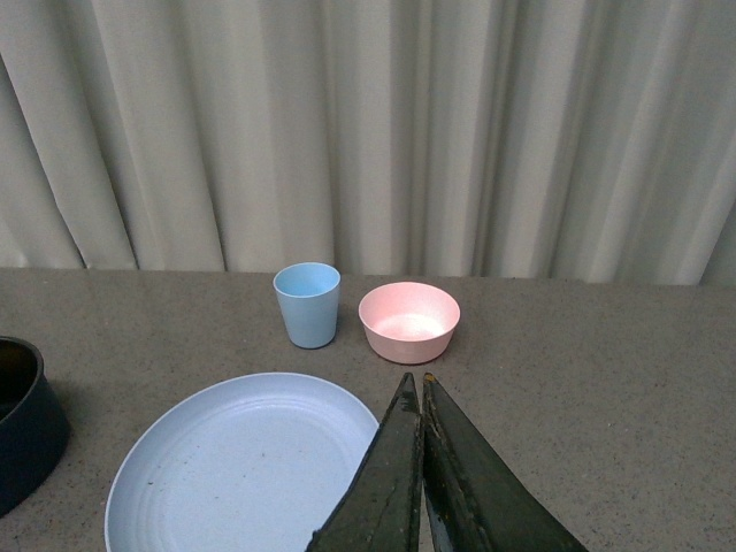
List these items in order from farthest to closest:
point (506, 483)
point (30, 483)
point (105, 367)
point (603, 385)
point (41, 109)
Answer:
point (41, 109) > point (105, 367) > point (603, 385) > point (30, 483) > point (506, 483)

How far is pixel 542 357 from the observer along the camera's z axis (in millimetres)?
532

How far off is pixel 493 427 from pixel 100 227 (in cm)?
61.0

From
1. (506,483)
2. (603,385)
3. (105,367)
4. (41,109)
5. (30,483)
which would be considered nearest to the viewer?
(506,483)

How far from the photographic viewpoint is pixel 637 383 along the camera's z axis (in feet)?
1.619

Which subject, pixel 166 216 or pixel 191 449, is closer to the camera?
pixel 191 449

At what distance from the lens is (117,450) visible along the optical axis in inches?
16.76

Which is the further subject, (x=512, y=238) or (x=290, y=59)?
(x=512, y=238)

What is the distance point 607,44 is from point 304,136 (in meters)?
0.400

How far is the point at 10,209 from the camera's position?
0.667 metres

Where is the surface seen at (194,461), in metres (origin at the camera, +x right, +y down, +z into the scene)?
(-0.154, 0.160, 0.404)

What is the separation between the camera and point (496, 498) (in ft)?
0.214

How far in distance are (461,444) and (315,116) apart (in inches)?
23.06

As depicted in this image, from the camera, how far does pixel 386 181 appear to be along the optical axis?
0.635 meters

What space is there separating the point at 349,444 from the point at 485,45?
1.560ft

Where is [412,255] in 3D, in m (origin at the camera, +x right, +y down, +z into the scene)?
(0.069, -0.040, 0.719)

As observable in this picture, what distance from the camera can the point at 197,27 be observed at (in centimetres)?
55.4

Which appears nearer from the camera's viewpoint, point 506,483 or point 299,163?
point 506,483

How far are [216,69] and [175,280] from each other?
31.1 centimetres

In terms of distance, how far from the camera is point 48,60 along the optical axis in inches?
21.79

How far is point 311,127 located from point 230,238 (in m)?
0.214

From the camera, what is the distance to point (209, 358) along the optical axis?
1.772 feet

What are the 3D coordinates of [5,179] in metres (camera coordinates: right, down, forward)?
(-0.512, -0.143, 0.639)
